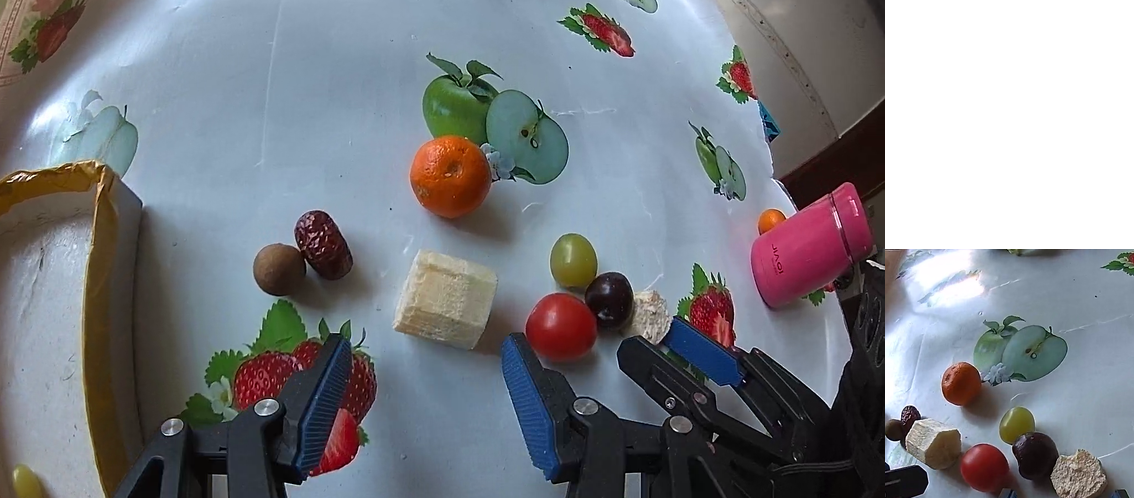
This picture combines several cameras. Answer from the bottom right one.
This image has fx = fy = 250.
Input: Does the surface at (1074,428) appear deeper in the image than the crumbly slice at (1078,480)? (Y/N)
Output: Y
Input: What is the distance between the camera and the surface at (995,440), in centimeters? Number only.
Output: 17.7
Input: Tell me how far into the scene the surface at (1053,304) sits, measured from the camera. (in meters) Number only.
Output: 0.243
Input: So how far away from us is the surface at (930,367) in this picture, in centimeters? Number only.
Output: 26.5
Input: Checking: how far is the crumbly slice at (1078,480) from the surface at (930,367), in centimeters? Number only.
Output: 20.3
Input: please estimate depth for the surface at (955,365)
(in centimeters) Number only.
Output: 20.6
